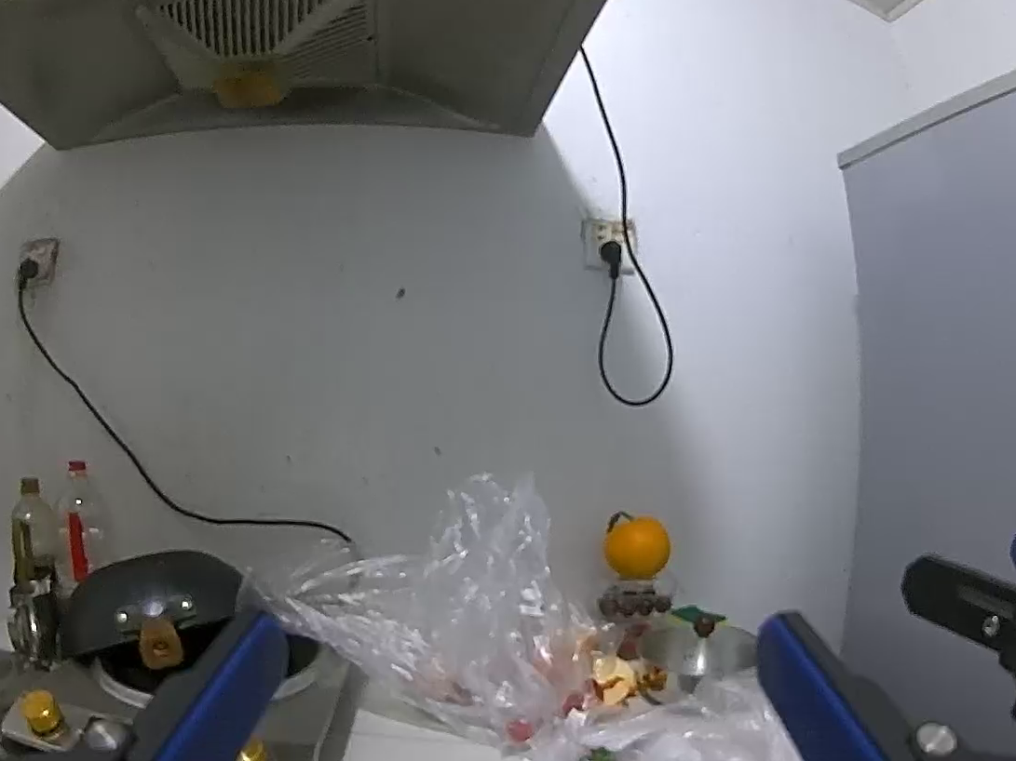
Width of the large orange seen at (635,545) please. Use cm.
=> 9.4 cm
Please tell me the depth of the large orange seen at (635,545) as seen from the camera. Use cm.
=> 78.5 cm
